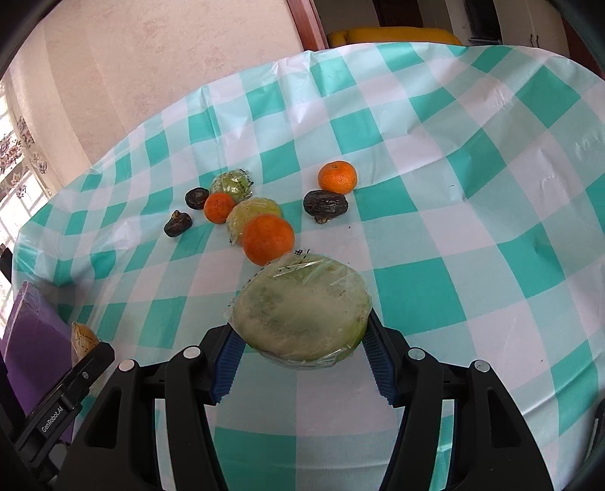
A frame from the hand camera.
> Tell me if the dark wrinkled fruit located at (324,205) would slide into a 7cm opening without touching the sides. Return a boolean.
true
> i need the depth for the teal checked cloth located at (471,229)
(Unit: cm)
16.8cm
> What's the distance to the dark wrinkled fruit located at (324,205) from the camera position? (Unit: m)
0.207m
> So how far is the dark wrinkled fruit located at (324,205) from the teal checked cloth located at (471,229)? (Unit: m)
0.138m
